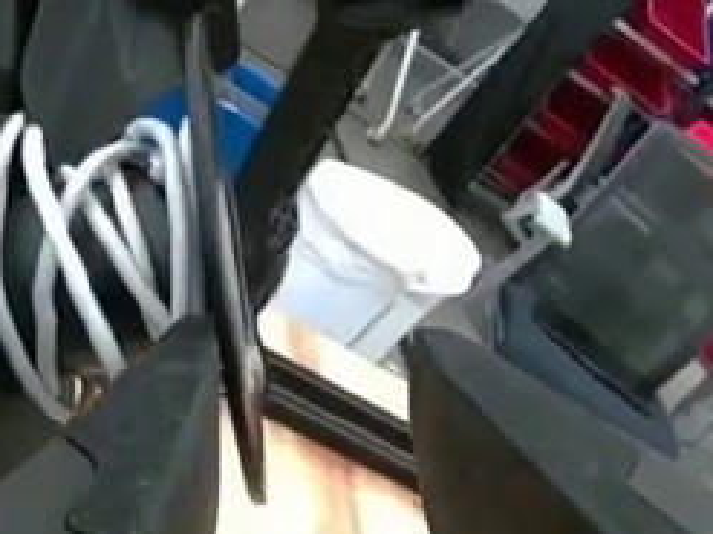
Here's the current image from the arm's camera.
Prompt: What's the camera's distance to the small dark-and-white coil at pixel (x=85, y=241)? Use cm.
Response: about 12.8 cm

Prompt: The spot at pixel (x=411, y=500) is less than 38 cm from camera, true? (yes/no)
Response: no

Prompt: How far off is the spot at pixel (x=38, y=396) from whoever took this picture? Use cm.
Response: about 12.6 cm

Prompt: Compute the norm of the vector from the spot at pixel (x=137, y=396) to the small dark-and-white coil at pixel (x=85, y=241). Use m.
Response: about 0.052 m

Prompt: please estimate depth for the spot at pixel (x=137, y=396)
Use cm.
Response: about 8.2 cm

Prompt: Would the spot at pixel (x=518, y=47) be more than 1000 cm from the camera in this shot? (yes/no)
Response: no

